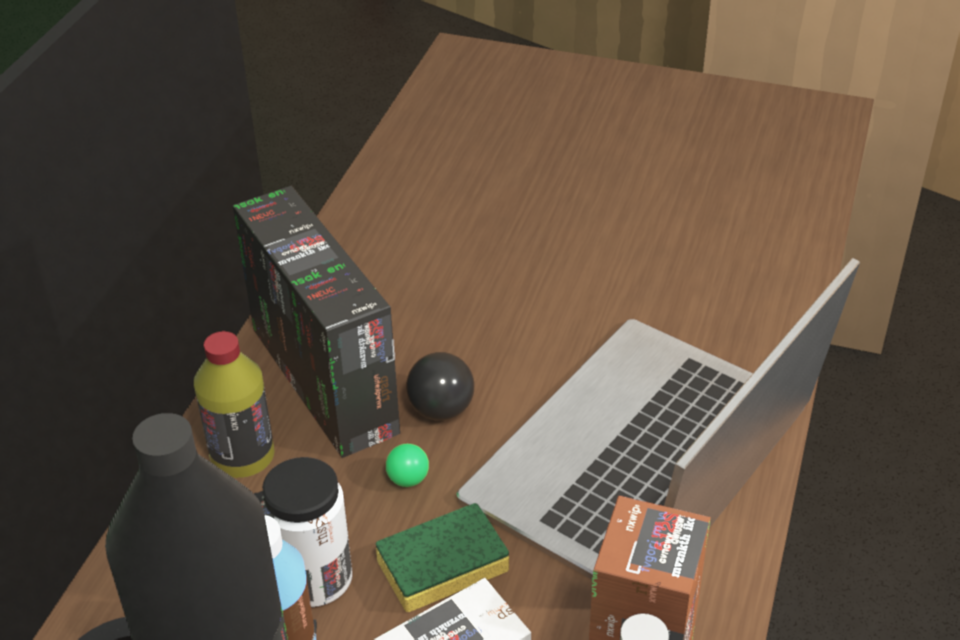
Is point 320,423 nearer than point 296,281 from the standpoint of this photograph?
No

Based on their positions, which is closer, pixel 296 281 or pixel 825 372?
pixel 296 281

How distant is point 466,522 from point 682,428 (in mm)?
241

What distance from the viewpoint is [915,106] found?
2405mm

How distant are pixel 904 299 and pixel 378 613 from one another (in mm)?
2011

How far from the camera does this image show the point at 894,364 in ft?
9.065

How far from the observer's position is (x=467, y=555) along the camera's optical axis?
1191 mm

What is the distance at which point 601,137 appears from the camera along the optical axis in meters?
1.711

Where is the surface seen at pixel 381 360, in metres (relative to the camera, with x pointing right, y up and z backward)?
(-0.090, -0.037, -1.263)

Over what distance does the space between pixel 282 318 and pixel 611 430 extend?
333 millimetres

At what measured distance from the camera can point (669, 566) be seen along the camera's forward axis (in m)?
0.943

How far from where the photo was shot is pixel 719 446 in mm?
1105

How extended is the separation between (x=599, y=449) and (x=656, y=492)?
7.3 centimetres

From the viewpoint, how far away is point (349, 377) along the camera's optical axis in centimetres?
125.4

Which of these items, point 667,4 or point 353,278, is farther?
point 667,4

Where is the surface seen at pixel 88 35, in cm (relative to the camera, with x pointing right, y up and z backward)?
(-46.7, 33.9, -164.7)

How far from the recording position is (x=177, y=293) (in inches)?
78.85
